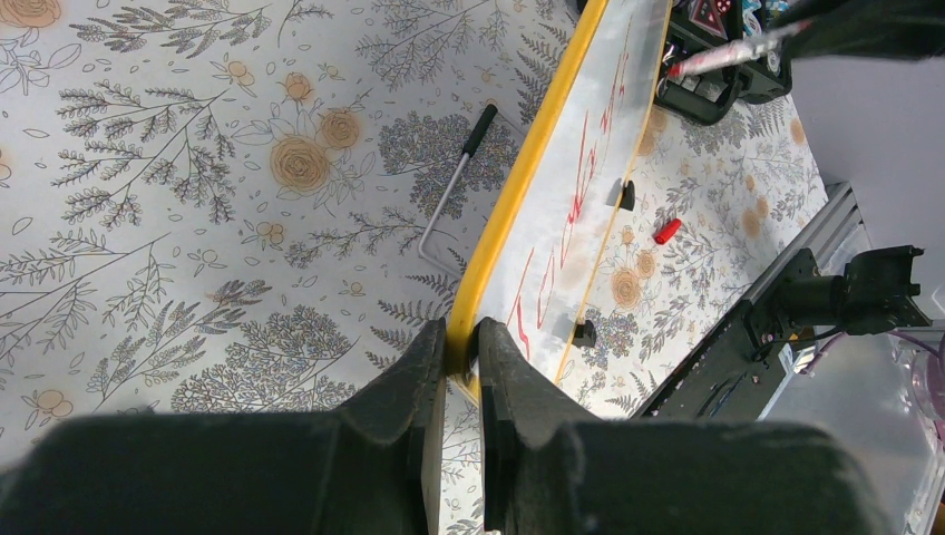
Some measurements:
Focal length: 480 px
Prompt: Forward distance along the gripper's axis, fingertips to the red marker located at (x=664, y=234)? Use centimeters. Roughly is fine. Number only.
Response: 28

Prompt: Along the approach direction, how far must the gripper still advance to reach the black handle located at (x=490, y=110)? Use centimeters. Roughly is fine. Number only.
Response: 29

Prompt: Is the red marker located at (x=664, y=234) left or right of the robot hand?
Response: right

